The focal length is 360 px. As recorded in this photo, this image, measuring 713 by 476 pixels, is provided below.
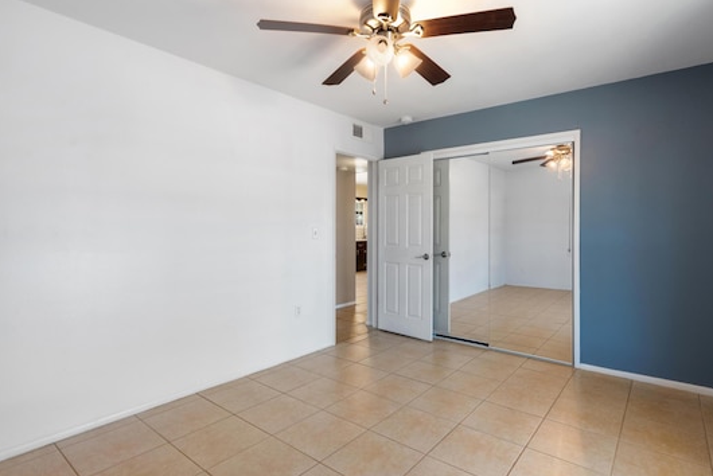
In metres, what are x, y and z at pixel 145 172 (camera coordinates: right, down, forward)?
(-1.53, -0.48, 2.77)

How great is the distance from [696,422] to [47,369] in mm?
4249

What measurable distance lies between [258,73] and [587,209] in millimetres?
3205

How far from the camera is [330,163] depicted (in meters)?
4.13

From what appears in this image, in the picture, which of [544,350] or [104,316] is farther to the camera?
[544,350]

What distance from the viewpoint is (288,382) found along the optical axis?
3.20m

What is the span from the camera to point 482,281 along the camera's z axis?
4846 millimetres

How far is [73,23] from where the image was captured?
2450 millimetres

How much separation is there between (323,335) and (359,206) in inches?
284

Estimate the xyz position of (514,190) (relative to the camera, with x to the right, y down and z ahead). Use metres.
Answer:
(2.04, -0.61, 4.55)

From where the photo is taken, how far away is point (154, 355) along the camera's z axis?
2.82m

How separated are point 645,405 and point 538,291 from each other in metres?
1.97

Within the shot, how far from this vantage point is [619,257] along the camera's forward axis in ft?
10.2

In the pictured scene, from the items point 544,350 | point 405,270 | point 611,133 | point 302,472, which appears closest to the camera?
point 302,472

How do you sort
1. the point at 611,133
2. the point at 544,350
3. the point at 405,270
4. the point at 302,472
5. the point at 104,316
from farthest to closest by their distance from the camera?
the point at 405,270 > the point at 544,350 > the point at 611,133 > the point at 104,316 > the point at 302,472

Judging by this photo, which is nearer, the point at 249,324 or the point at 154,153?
the point at 154,153

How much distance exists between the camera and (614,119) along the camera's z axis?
315 centimetres

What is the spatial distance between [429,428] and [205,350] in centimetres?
190

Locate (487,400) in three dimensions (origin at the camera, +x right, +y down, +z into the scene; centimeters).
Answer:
(103, 126, 277)

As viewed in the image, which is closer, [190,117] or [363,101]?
[190,117]

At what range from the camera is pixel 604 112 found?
3.19 metres

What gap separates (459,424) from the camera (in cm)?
244

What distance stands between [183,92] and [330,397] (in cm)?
267
